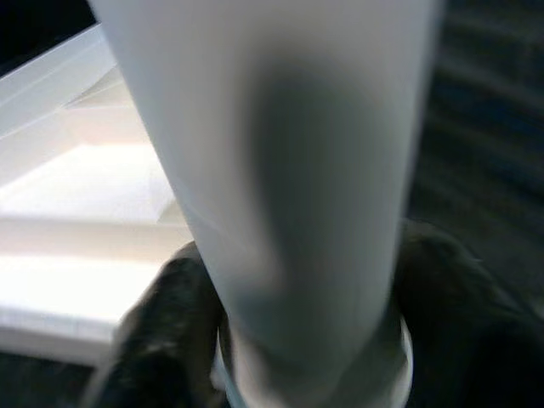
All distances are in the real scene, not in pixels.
**Question:** Could you work out the distance between the point at x=185, y=263 and the point at x=396, y=286? No need to be exact. Tell me briefly.
**Answer:** About 4 cm.

**Question:** Checking: how far is the point at x=185, y=263 from my camera right now? No need to be exact. Tell me briefly.
**Answer:** Roughly 7 cm.

**Question:** The point at x=458, y=266 is how far from the camera? No need to be exact. Answer in a sentence.
**Answer:** The camera is 6 cm from the point at x=458, y=266.

**Question:** Report the point-to-point distance between the point at x=319, y=341 and the point at x=458, y=266. No need to be exact. Tell me briefly.
**Answer:** About 3 cm.

**Question:** Find the depth of the point at x=319, y=341. No need to be exact. Tell me briefly.
**Answer:** Roughly 6 cm.

